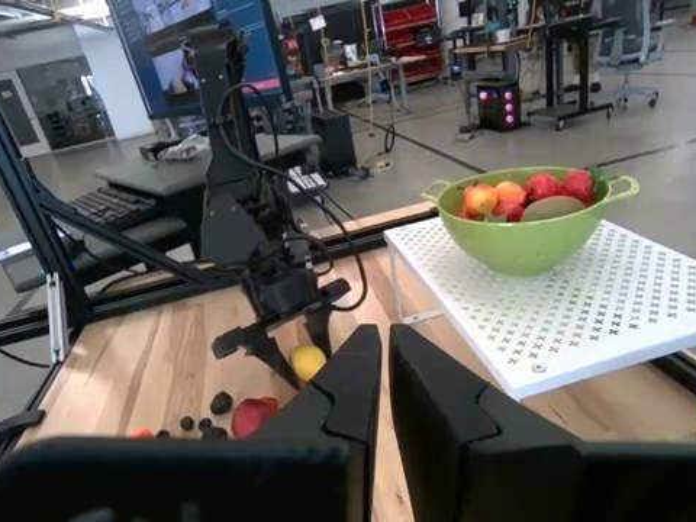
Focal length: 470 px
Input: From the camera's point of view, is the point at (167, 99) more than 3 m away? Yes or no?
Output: No.
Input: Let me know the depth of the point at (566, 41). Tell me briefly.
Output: Close to 4.1 m.
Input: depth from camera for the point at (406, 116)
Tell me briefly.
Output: Around 5.3 m.
